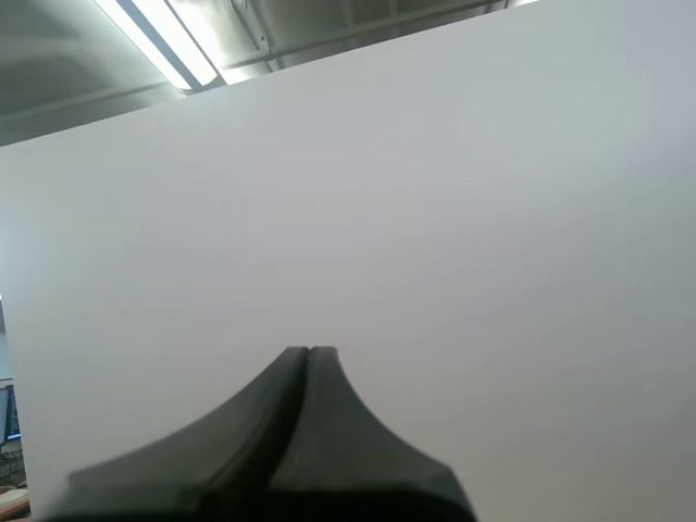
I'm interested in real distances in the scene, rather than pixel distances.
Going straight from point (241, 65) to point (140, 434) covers 271cm.
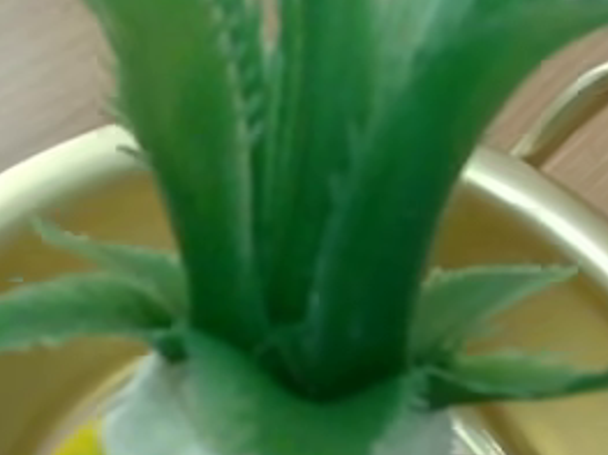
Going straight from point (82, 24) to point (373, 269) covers 22cm.
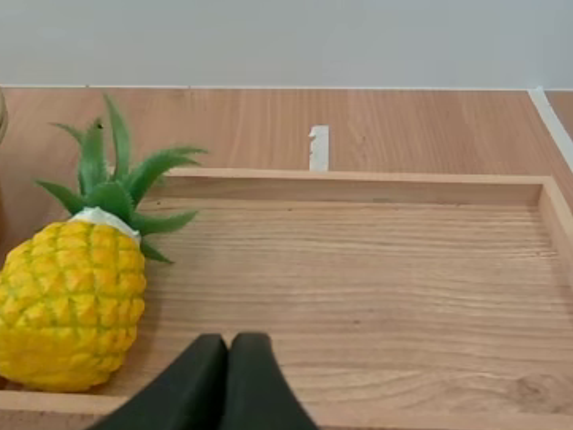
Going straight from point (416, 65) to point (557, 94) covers 11cm.
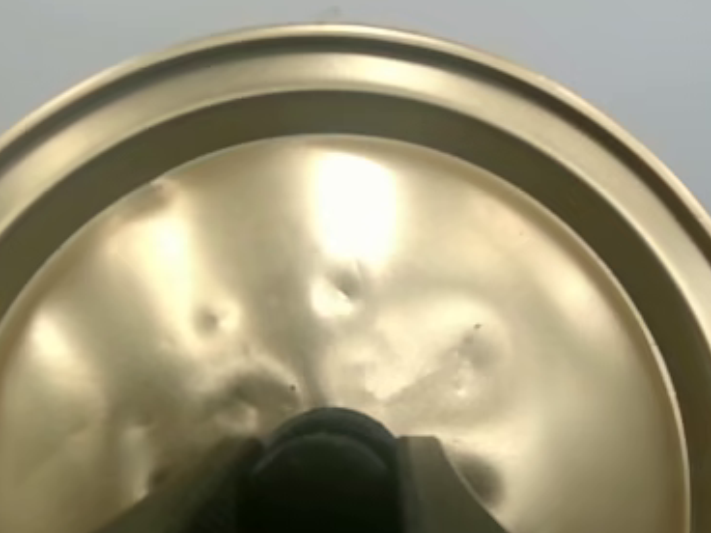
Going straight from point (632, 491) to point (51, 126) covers 14cm.
